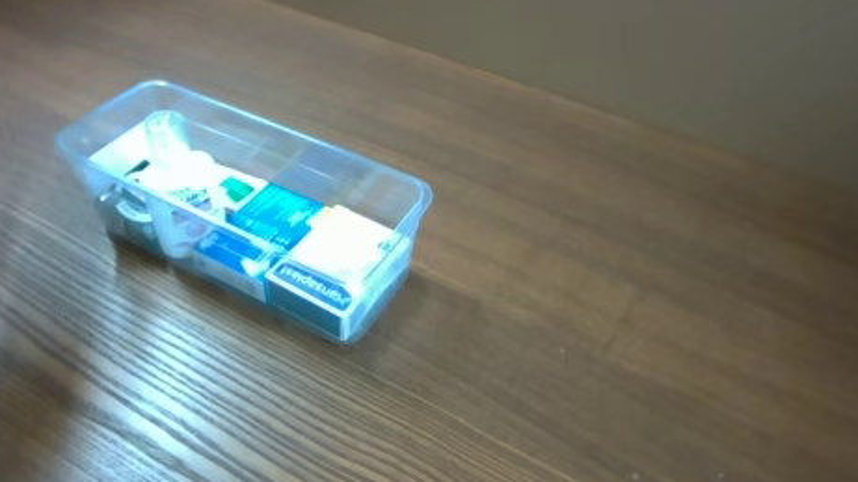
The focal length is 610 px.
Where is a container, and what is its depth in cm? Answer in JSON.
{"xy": [281, 214], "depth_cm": 56.3}
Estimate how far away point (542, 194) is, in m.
0.664
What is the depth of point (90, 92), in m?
0.747
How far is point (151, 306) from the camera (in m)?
0.533
